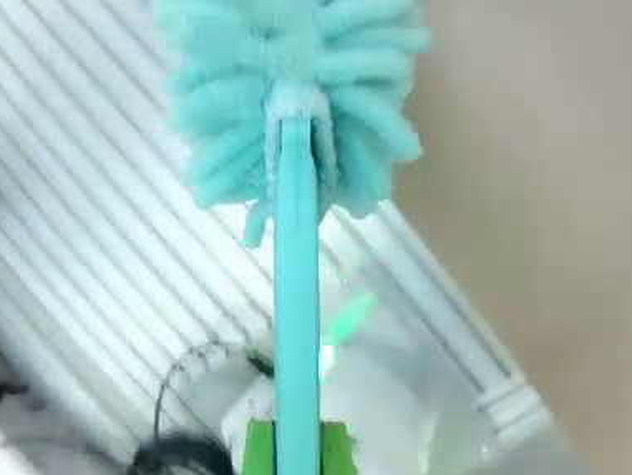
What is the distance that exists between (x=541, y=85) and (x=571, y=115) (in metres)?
0.02

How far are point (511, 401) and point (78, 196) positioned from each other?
463 millimetres

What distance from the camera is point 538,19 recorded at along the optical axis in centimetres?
30.8

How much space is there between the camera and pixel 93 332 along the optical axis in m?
0.60

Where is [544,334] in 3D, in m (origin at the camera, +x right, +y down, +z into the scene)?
(0.147, 0.059, 0.360)

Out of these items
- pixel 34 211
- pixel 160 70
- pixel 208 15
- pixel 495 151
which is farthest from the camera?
pixel 34 211

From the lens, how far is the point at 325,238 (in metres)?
0.52

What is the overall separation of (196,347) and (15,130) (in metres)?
0.29

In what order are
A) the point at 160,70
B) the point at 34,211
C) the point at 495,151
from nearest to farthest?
1. the point at 495,151
2. the point at 160,70
3. the point at 34,211

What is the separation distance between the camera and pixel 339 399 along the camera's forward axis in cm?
45.3

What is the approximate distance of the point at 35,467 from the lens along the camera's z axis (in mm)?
595

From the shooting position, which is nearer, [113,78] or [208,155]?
[208,155]

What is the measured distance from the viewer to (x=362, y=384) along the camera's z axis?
0.47m

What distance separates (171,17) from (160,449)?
592 millimetres

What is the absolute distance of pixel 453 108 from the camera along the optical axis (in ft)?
1.09

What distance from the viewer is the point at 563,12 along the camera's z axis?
304mm

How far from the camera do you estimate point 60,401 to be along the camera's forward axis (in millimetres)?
649

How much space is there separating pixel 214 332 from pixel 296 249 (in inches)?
18.45

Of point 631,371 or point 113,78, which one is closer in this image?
point 631,371

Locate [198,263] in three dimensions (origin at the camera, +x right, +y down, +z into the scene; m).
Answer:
(-0.110, 0.024, 0.553)

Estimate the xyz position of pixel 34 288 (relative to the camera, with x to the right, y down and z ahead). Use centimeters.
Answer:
(-30.9, 5.3, 60.5)

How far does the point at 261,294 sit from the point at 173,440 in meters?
0.21

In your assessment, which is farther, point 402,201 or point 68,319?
point 68,319
